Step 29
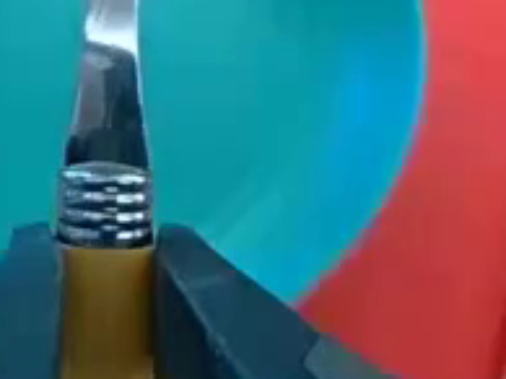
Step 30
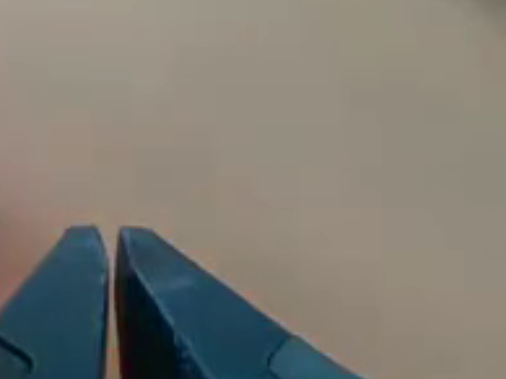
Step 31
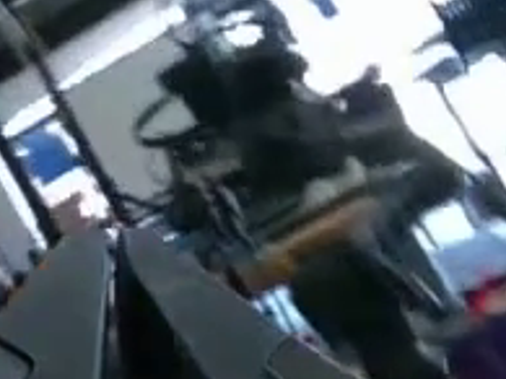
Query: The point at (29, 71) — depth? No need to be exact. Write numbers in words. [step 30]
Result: one hundred thirty-three millimetres
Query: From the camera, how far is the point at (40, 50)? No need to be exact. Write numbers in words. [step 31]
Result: one thousand nine hundred seventy-seven millimetres
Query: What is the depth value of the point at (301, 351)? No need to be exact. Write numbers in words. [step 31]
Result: seventy-seven millimetres
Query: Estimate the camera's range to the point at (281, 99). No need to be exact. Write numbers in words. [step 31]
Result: six hundred eighty-seven millimetres
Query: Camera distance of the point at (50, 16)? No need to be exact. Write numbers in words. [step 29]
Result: two hundred eighty-eight millimetres
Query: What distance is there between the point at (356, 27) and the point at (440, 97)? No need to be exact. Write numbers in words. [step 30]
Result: fifteen millimetres
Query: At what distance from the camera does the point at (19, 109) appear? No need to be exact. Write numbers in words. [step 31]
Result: two thousand one hundred seven millimetres
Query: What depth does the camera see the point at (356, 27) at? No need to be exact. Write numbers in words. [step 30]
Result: one hundred thirty-two millimetres
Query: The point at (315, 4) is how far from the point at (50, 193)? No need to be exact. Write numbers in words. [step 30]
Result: fifty millimetres
